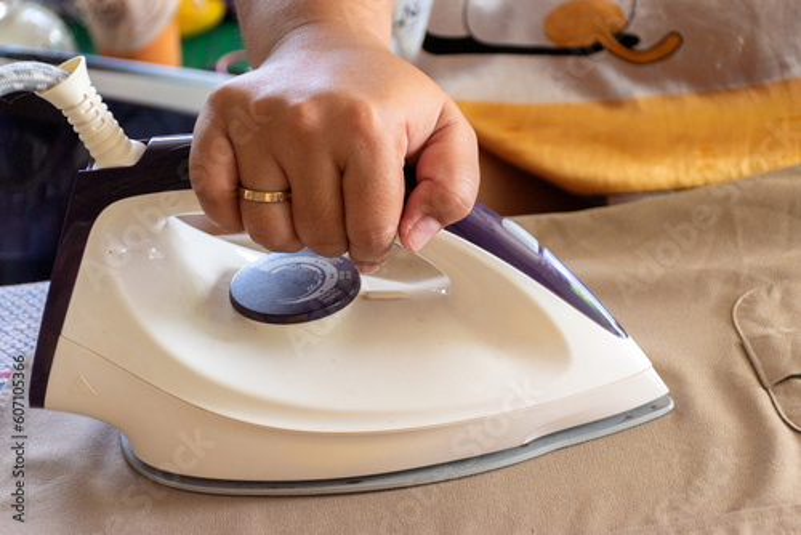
bigger object the gold ring at (x=265, y=194) | the electric iron: electric iron
the electric iron breadth (inches): 4
camera-to-white cord protector coil distance (inches): 18
